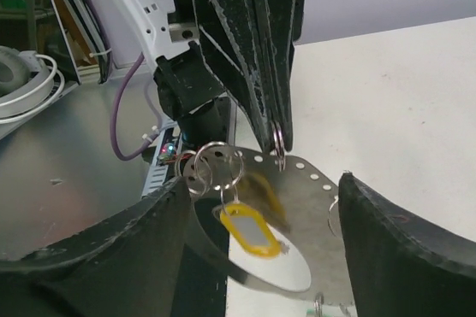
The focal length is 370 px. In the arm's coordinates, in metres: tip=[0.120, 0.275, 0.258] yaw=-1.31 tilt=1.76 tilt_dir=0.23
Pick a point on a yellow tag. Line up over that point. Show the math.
Yellow tag: at (240, 216)
Going straight down, the gripper lands at: (274, 222)
Offset right in the picture ≈ -0.015 m
Offset up in the picture ≈ 0.003 m
Picture right, in the arm's axes = (cos(yaw), sin(yaw)) = (cos(-1.31), sin(-1.31)) = (0.258, -0.966)
Picture up, in the arm's axes = (-sin(yaw), cos(yaw)) = (0.966, 0.258)
Move = offset right × picture right + offset up × picture up = -0.015 × (0.258, -0.966) + 0.003 × (0.966, 0.258) = (-0.001, 0.015) m
Target = tip + move = (0.120, 0.275) + (-0.001, 0.015) = (0.119, 0.290) m
Distance to move = √((-0.001)² + 0.015²) = 0.015 m
Lined up before the move (within 0.02 m)? 0.015 < 0.02, so yes
